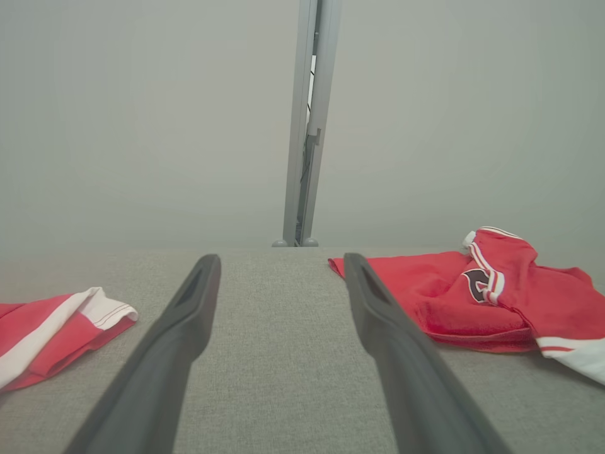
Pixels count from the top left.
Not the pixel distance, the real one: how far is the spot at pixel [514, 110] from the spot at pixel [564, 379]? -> 64.9 centimetres.
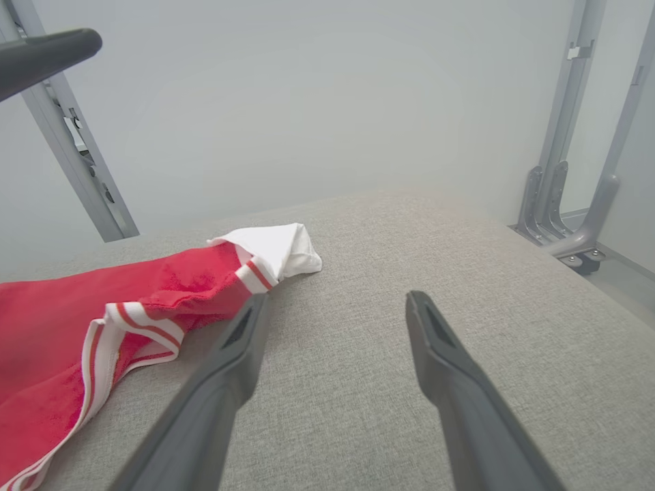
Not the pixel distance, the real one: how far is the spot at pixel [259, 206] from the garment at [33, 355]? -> 55.4 centimetres.
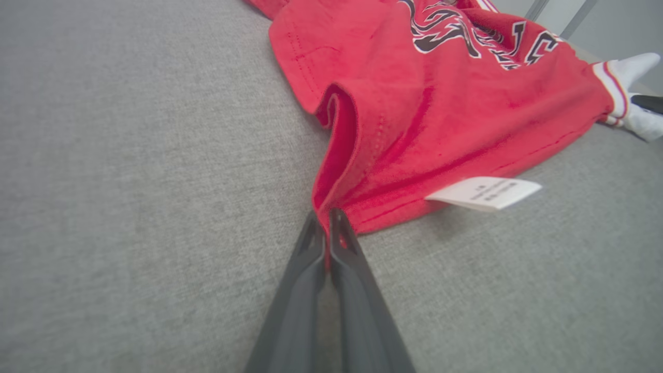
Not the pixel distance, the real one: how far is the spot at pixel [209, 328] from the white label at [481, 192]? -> 10.3 centimetres.
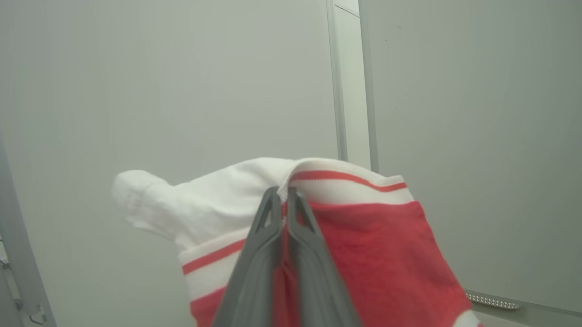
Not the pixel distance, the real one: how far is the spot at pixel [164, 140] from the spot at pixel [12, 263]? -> 32.9 centimetres.
